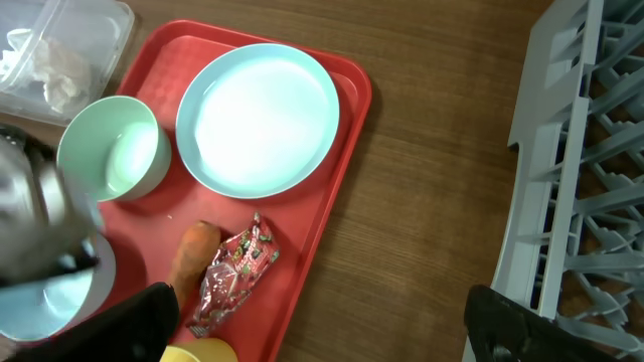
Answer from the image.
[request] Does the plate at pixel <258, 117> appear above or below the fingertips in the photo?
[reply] above
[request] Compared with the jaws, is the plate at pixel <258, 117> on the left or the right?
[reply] left
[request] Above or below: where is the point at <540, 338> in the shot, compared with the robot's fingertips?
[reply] below
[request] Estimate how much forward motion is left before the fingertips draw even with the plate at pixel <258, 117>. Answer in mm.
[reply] 301
